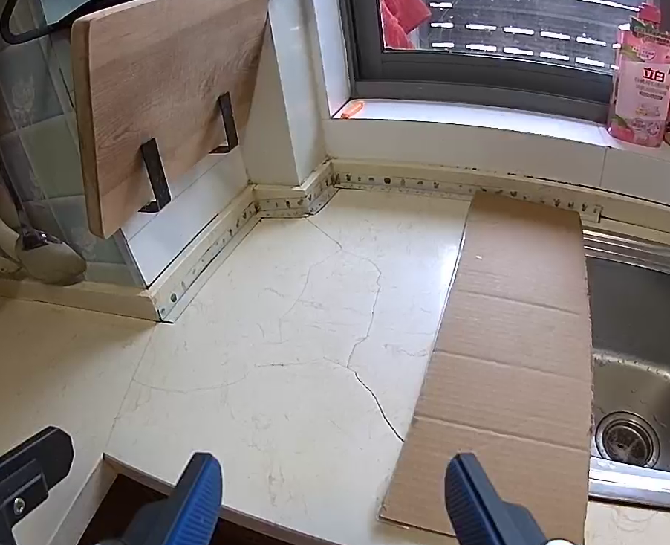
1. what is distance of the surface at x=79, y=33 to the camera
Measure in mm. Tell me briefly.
The depth of the surface at x=79, y=33 is 273 mm.
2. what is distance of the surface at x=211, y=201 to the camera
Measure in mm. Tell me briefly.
The depth of the surface at x=211, y=201 is 623 mm.
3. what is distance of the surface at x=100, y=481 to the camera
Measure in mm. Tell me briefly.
The depth of the surface at x=100, y=481 is 376 mm.
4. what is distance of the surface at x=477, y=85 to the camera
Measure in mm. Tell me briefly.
The depth of the surface at x=477, y=85 is 703 mm.
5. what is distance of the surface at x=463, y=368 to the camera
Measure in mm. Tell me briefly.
The depth of the surface at x=463, y=368 is 411 mm.
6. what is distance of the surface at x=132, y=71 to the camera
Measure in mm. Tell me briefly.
The depth of the surface at x=132, y=71 is 344 mm.
